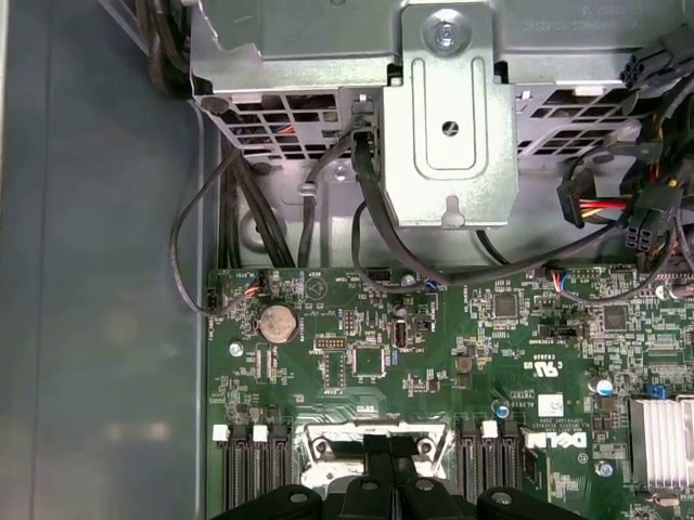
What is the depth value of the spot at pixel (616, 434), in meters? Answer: 0.224 m
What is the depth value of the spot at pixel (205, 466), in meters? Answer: 0.229 m
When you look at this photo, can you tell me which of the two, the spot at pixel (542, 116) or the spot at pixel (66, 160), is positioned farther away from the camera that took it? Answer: The spot at pixel (542, 116)
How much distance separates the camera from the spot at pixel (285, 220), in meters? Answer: 0.256 m
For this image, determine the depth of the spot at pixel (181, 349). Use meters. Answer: 0.210 m
